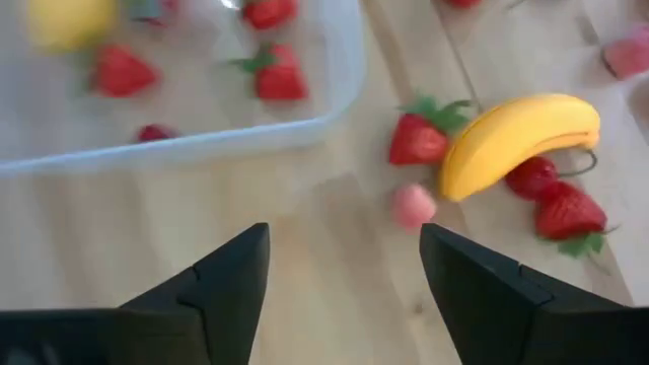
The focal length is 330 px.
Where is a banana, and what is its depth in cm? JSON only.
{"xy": [539, 123], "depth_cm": 17.5}
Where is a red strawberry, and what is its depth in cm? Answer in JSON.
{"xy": [125, 76], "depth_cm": 19.5}
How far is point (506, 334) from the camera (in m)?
0.068
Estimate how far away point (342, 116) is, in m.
0.213
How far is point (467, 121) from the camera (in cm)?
19.4
